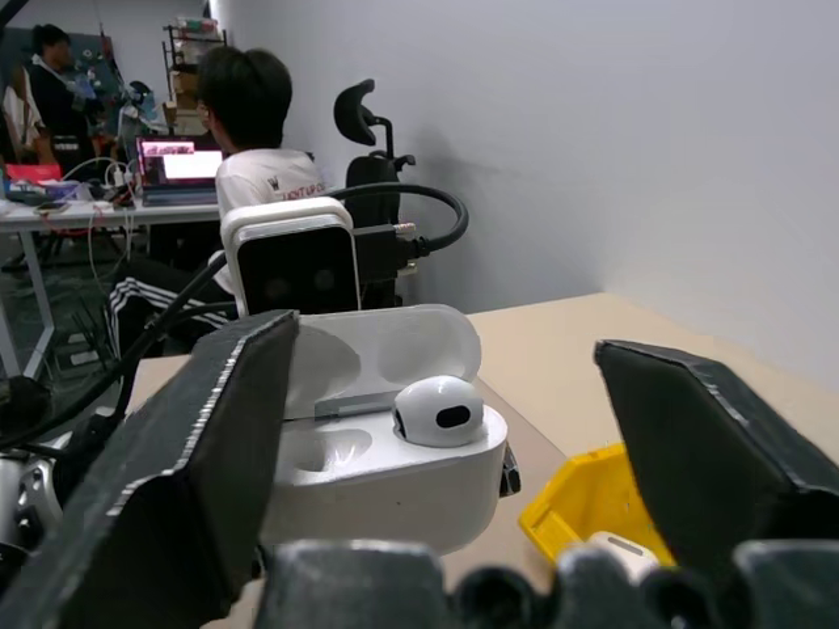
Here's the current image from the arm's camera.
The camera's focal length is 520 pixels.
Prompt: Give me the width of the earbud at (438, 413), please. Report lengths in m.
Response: 0.020 m

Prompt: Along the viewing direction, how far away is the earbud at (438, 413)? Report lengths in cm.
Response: 11.1 cm

